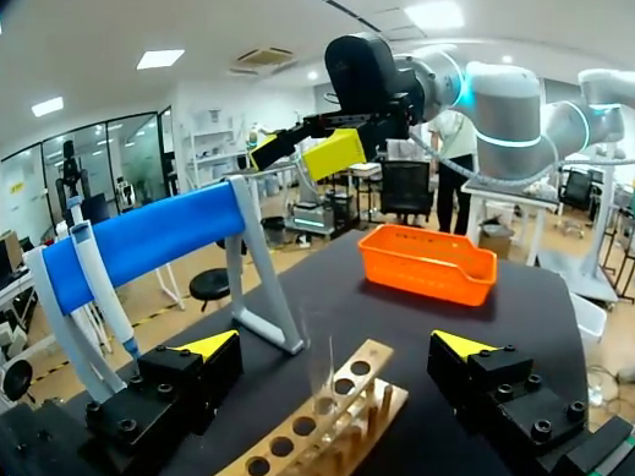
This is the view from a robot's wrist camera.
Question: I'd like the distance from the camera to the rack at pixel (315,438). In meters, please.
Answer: 0.176

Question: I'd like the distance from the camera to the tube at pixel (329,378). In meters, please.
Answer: 0.187

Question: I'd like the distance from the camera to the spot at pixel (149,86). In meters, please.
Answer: 3.363

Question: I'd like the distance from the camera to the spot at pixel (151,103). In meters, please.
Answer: 4.252

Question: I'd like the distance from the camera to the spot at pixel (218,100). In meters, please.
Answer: 4.232

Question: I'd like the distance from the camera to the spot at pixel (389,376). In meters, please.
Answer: 0.324

